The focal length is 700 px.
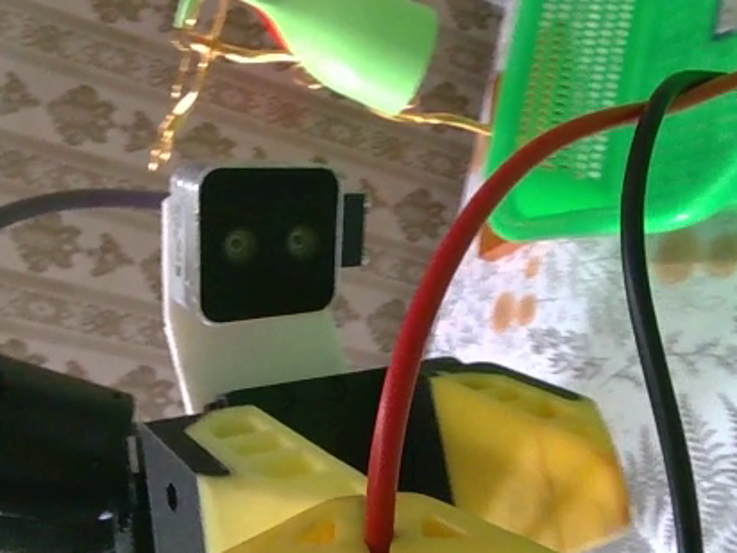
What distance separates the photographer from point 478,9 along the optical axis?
0.896 m

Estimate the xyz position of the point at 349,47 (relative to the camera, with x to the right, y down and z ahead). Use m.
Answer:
(-0.013, -0.156, 0.474)

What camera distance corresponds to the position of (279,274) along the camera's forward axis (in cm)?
18.9

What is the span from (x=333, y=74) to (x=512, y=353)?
0.961 feet

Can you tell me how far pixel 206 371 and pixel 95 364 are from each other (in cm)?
62.4

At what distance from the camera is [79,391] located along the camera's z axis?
0.238 metres

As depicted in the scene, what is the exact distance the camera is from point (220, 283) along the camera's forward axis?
0.594ft

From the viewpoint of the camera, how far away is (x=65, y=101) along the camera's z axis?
29.33 inches

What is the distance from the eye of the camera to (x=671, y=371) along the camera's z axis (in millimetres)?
438

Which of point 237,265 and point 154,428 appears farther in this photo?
point 237,265

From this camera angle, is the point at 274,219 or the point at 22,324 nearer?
the point at 274,219

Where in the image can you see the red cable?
(417,355)

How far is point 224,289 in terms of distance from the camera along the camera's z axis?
7.16 inches

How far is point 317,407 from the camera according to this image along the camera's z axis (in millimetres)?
190

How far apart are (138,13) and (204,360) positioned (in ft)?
2.264

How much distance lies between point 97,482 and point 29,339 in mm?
585

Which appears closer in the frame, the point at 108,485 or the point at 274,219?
the point at 274,219

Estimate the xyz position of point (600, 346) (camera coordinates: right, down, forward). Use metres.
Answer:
(0.169, 0.051, 0.511)
